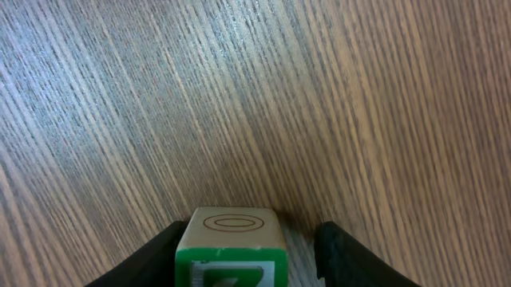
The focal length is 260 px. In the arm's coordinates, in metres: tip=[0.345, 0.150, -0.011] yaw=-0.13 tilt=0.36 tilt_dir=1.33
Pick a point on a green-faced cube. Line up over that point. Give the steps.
Green-faced cube: pixel (231, 254)
Spot straight below the gripper: (253, 235)
Gap right in the image ≈ -0.007 m
Gap up in the image ≈ 0.006 m (as if seen from straight overhead; perspective puts the point's pixel below the landing spot)
Image right, in the arm's axes = (cos(yaw), sin(yaw)) = (cos(-0.13), sin(-0.13)) = (0.992, -0.130)
Image up, in the arm's axes = (-sin(yaw), cos(yaw)) = (0.130, 0.992)
Move = gap right × image right + gap up × image up = -0.007 × (0.992, -0.130) + 0.006 × (0.130, 0.992) = (-0.006, 0.007) m
Target = tip + move = (0.345, 0.150) + (-0.006, 0.007) = (0.339, 0.157) m
Length of the move = √((-0.006)² + 0.007²) = 0.009 m
Lined up before the move (within 0.02 m)? 0.009 < 0.02, so yes
